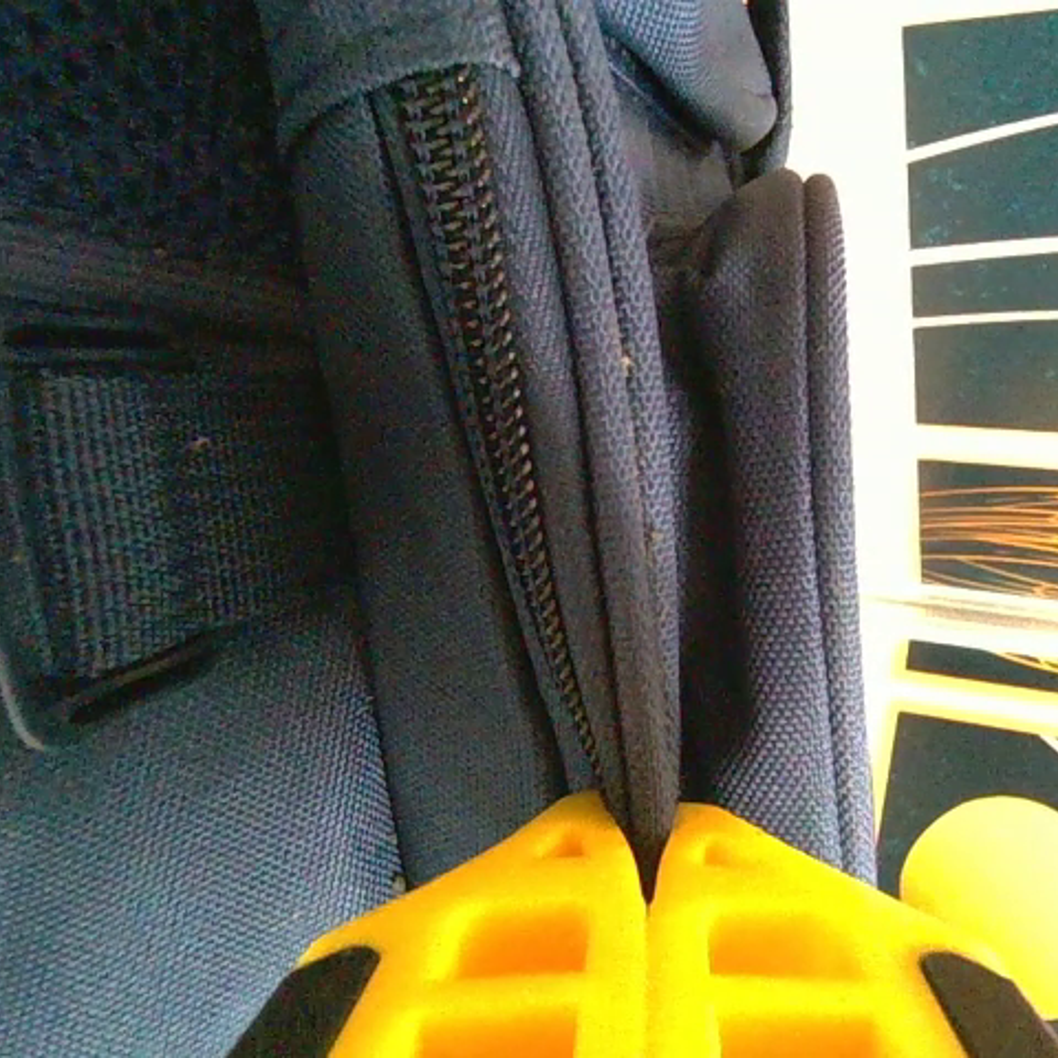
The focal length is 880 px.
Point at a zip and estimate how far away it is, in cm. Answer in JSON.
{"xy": [439, 122], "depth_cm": 8.4}
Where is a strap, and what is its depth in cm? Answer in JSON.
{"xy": [150, 505], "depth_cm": 9.7}
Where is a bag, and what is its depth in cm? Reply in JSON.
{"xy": [395, 497], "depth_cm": 10.4}
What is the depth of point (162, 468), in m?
0.098
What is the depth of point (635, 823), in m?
0.084
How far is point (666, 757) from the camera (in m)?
0.087
